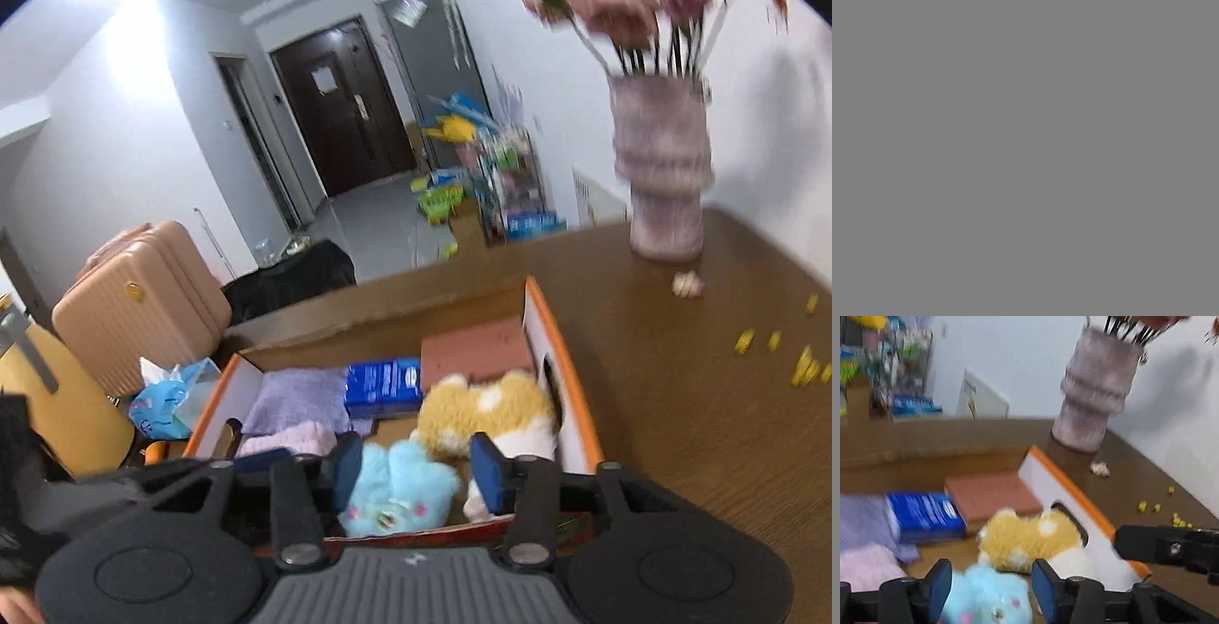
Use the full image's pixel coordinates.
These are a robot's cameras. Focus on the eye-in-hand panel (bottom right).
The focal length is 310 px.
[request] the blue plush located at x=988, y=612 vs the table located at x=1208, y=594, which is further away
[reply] The table.
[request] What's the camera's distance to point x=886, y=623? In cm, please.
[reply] 6.5 centimeters.
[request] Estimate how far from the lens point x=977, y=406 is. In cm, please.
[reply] 137.3 centimeters.
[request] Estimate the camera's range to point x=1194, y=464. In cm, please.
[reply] 63.2 centimeters.
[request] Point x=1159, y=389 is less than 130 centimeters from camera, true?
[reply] Yes.
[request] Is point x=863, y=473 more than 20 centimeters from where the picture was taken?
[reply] Yes.
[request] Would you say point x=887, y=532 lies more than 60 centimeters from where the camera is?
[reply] No.
